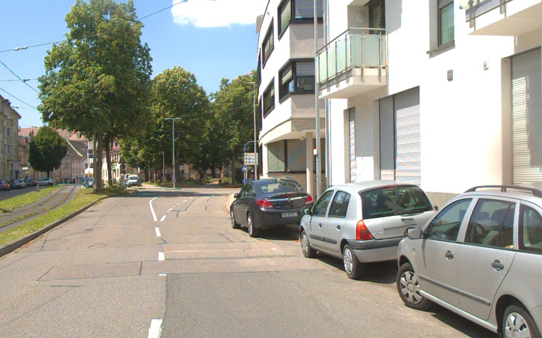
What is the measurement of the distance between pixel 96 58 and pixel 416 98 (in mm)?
41344

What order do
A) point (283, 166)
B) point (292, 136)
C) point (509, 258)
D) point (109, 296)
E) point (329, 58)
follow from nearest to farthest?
1. point (509, 258)
2. point (109, 296)
3. point (329, 58)
4. point (292, 136)
5. point (283, 166)

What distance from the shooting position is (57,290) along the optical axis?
838 cm

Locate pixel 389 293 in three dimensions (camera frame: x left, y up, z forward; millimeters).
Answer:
(-1649, -1660, 8095)

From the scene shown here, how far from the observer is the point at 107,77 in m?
48.4

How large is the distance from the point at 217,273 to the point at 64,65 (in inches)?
1874

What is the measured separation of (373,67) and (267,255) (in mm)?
6059

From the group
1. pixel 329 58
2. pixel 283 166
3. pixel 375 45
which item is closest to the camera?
pixel 375 45

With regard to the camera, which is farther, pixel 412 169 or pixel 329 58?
pixel 329 58

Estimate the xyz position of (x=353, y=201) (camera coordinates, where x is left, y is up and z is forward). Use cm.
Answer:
(-131, -49, 925)

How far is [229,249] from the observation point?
42.8ft

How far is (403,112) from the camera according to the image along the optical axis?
15.1 meters

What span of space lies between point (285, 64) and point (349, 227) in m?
19.1

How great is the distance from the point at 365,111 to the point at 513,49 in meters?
6.97

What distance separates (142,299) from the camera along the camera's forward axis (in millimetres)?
7535

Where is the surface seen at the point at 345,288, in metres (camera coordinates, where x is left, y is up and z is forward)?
(-1.08, -1.66, 8.42)

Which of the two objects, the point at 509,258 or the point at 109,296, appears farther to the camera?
the point at 109,296

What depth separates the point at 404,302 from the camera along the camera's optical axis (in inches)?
295

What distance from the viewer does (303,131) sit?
2593 centimetres

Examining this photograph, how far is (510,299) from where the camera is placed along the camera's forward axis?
5.05 meters

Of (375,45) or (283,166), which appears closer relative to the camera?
(375,45)

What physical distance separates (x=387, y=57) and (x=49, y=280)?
32.9 feet

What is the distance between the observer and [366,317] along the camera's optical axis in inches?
261
